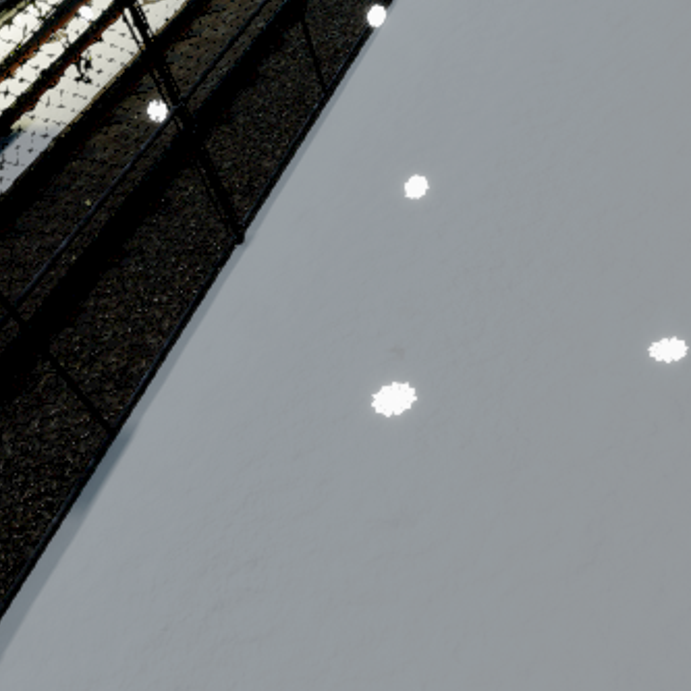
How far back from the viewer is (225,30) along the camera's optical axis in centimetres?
935

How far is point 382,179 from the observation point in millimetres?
5378

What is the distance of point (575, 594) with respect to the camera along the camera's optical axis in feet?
9.44

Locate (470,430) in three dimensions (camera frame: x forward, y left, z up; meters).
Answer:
(3.71, -0.66, -0.49)

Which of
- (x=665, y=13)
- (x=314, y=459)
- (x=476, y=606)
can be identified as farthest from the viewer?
(x=665, y=13)

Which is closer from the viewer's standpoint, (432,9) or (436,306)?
(436,306)

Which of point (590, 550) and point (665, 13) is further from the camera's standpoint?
point (665, 13)

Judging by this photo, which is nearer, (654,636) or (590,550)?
(654,636)

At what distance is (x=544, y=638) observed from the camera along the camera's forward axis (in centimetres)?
277

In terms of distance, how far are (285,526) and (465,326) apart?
5.64ft

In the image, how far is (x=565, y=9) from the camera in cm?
710

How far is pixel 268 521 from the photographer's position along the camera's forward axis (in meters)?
3.35

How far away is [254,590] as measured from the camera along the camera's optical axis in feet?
10.3

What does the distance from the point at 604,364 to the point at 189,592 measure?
2514mm

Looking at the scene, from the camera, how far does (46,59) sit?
12.3 meters

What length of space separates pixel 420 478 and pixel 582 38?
4.81 m

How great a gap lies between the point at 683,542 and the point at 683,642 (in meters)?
0.46

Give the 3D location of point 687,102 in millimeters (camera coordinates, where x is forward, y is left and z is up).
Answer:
(5445, -2324, 1605)

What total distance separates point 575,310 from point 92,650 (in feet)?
10.9

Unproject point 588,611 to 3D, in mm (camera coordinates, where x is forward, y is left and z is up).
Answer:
(2815, -1010, -1132)

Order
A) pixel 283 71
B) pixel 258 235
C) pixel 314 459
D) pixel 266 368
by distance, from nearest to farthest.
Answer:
pixel 314 459
pixel 266 368
pixel 258 235
pixel 283 71

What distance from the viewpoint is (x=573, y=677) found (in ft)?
8.57

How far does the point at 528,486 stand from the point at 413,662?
1.06 metres
